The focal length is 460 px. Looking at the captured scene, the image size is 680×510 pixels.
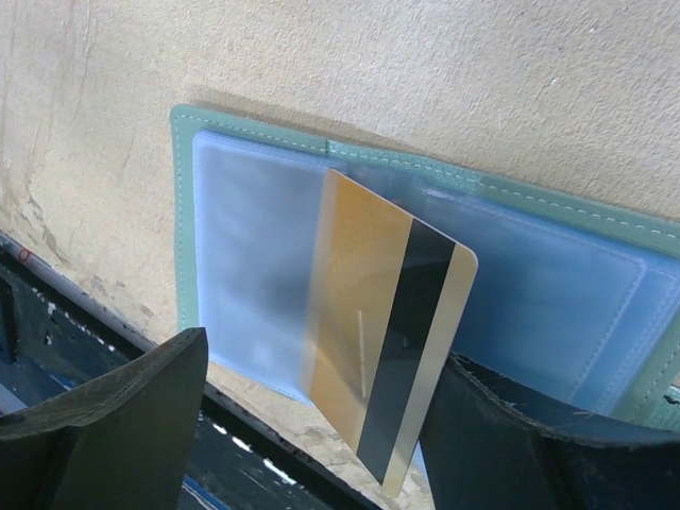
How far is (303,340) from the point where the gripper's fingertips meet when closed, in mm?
19

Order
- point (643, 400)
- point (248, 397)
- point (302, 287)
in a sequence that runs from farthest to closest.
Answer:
point (248, 397) > point (302, 287) > point (643, 400)

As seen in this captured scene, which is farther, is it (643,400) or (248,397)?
(248,397)

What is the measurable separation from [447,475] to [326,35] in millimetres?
117

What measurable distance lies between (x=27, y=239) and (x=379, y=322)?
0.230 metres

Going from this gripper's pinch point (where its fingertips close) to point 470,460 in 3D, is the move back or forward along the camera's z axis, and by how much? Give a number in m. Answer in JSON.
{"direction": "back", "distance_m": 0.056}

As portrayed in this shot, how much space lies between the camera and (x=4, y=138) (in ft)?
0.739

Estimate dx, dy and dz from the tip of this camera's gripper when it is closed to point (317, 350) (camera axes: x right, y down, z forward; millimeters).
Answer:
(3, 5, 13)

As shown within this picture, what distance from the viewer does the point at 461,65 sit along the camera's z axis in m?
0.117

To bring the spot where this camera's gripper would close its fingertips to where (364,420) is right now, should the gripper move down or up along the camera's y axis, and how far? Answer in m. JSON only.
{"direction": "down", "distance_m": 0.024}

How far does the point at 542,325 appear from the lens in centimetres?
13.0

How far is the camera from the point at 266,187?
0.491ft

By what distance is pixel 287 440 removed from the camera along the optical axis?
21.1 cm

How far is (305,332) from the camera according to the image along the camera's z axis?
0.537 ft

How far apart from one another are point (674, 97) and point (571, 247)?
0.126 ft

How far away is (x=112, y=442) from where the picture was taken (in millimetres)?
75

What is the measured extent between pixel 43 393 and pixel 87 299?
0.118 metres

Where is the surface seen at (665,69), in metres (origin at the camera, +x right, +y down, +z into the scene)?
(0.067, -0.038, 0.100)

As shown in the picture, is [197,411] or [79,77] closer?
[197,411]

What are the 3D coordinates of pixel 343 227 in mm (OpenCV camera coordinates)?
(1, -8, 136)

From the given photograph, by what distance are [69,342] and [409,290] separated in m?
0.241

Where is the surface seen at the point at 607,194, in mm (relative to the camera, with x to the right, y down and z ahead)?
(63, -14, 113)

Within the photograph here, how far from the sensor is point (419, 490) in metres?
0.182

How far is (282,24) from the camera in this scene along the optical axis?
0.134m

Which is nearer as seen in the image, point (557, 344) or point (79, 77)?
point (557, 344)

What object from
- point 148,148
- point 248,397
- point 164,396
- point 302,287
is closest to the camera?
point 164,396

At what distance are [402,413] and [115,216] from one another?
0.156 metres
